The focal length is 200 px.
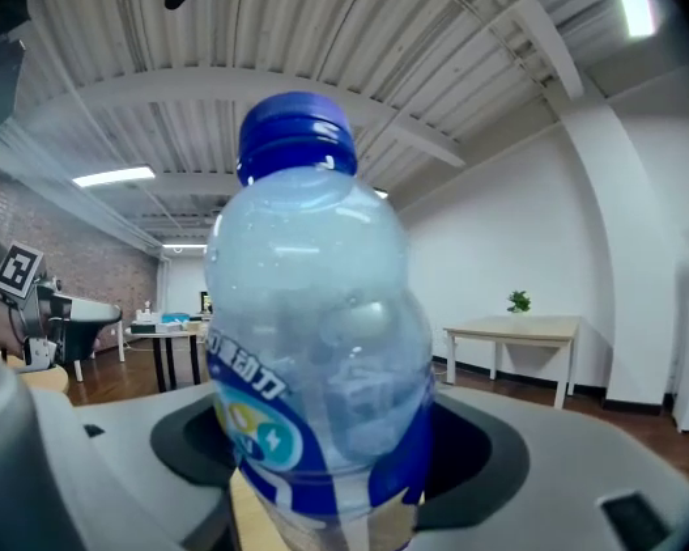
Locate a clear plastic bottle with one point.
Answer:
(315, 344)

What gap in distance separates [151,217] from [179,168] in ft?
7.24

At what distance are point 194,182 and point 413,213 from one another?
3546mm

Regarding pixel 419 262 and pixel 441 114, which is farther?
pixel 419 262

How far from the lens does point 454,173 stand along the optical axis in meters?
2.42

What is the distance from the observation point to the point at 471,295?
2.37 meters

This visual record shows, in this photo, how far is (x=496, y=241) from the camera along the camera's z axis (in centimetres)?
204.6

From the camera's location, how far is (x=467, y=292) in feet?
7.95

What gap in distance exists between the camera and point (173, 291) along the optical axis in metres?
3.84

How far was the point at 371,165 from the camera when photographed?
2.79 m

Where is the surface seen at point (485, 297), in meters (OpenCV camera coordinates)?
(1.751, 0.258, 2.180)

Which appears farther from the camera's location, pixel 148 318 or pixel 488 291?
pixel 488 291

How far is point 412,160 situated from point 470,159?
818 mm

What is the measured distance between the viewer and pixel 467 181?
2.31 meters

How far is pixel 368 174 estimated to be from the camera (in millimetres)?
3024

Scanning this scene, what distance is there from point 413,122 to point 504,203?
135.9cm

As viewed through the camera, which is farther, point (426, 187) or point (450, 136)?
point (426, 187)

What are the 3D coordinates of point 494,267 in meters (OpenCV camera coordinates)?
(1.793, -0.109, 2.075)
